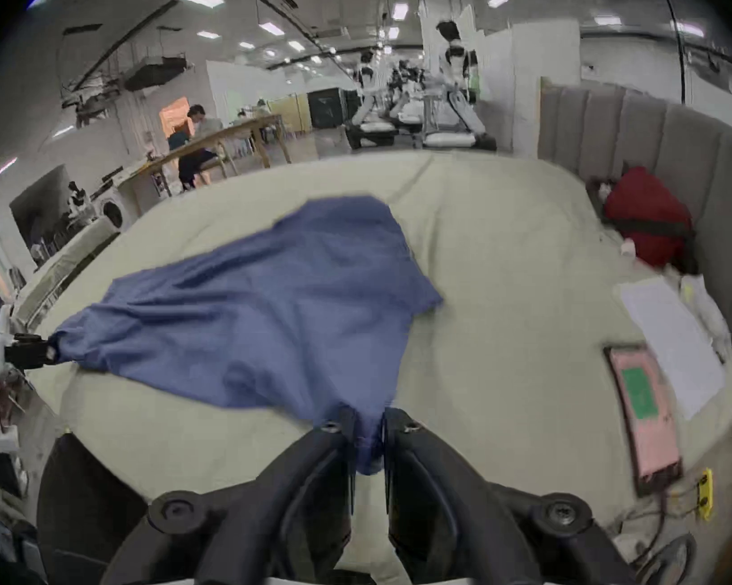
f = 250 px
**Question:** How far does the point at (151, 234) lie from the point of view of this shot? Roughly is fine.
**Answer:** Looks like 66 centimetres.

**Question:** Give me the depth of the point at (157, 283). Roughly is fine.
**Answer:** The depth is 36 centimetres.

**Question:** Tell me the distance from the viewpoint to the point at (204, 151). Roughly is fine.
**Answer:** It's about 241 centimetres away.

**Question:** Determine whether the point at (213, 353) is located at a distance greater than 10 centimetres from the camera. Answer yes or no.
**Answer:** Yes.

